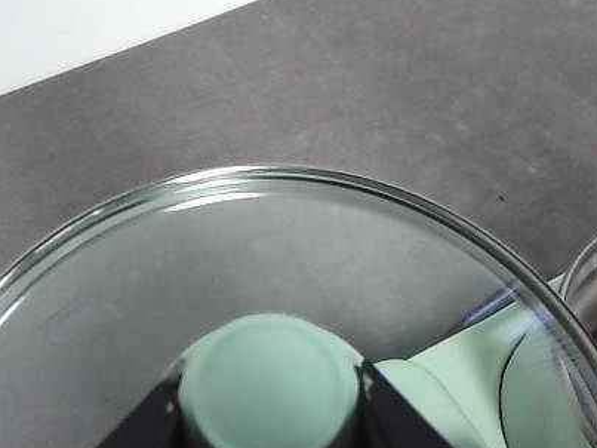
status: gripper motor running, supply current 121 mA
(1) what depth is the spot at pixel [211, 439] at
(in inches) Round it. Digits only.
Solution: 4
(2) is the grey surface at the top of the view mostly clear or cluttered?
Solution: The grey surface at the top is mostly clear.
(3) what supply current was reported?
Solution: 121 mA
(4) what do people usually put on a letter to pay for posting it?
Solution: A postage stamp
(5) depth check: the spot at pixel [409, 340] vs the lid at pixel [261, 362], which is farther
Solution: spot at pixel [409, 340]
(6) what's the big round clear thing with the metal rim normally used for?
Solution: Covering a pot or pan
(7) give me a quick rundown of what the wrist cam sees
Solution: A clear glass lid with a metal rim and a pale green knob fills the lower part of the view, over a dark grey surface. Some pale green items and part of a metal-rimmed object show at the lower right. There's a white area in the top left corner.
(8) Checking: how far is the spot at pixel [442, 215] from my camera right now? (in inches) Round it. Digits only.
Solution: 7
